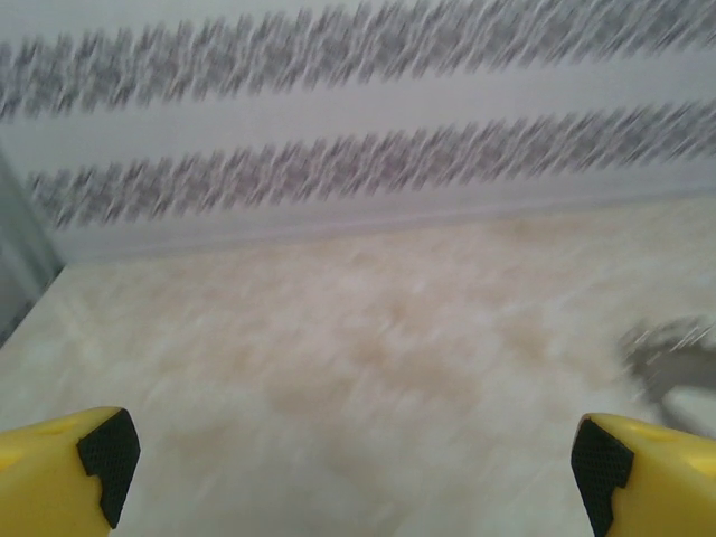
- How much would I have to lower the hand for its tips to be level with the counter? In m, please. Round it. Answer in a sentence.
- The drop is 0.19 m.
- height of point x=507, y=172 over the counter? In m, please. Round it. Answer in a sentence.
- Its height is 0.04 m.
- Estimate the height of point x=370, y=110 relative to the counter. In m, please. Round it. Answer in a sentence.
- It's 0.13 m up.
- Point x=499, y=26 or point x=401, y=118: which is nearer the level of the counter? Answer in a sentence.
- Point x=401, y=118 is lower.
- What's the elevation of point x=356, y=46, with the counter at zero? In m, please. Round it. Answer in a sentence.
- It's 0.20 m up.
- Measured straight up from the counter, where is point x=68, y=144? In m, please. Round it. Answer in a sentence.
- Its height is 0.14 m.
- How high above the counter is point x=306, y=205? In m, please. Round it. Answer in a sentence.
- It's 0.03 m up.
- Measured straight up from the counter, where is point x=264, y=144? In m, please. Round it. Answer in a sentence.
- Its height is 0.11 m.
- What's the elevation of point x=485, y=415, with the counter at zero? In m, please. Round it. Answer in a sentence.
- Its height is 0.00 m.
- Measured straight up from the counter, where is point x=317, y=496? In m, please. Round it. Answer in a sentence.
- It's 0.00 m up.
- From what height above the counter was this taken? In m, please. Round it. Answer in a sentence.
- It's 0.27 m up.
